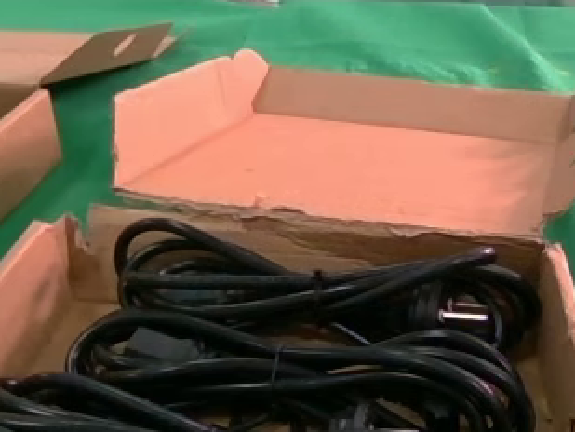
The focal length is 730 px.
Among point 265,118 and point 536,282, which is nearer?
point 536,282

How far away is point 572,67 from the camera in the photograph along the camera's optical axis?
55.3cm

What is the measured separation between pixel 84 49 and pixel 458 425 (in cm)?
35.4

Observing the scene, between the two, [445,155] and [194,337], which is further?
[445,155]

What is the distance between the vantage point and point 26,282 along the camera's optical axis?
1.149ft

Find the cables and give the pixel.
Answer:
(296, 388)

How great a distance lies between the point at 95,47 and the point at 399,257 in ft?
0.921

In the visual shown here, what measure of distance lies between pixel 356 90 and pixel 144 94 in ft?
0.517

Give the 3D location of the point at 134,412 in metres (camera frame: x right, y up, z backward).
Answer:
(-0.057, -0.075, -0.298)

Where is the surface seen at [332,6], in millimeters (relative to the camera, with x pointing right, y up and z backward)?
(44, 207, -712)

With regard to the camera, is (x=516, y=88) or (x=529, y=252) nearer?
(x=529, y=252)

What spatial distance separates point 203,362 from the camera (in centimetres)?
30.7

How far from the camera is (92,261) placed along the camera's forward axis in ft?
1.270

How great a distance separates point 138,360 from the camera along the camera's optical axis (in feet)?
1.083

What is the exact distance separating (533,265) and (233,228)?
0.148 m

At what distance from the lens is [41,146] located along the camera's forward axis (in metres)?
0.487

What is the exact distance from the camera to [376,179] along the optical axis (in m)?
0.445

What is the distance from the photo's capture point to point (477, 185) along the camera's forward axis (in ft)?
1.403
